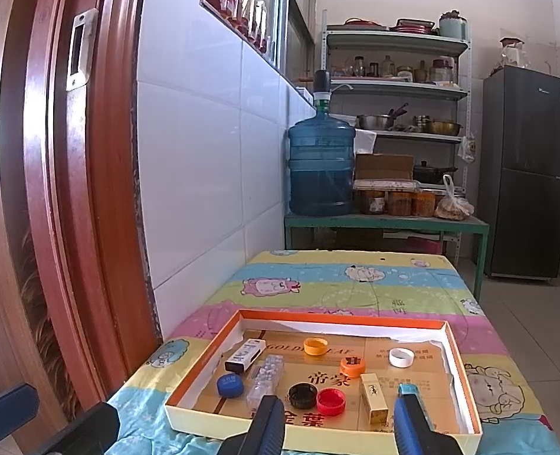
delta depth the point at (486, 65) vs the point at (134, 432)?
6.5 ft

Work out how far the point at (177, 228) is from the camera's viewpoint.
1.9 ft

Tell me the distance between the camera and the point at (491, 45).
7.4 ft

i need the depth for the point at (475, 121)
7.4 ft

Estimate depth: the point at (61, 353).
1.6 ft

What's the depth of the point at (282, 203) in this frame?
4.7 ft

How far is the point at (177, 228) to the point at (491, 45)?
9.3 ft

If you measured straight from the point at (475, 121) to the point at (134, 432) with a ruler, what would you get?
8.8 ft

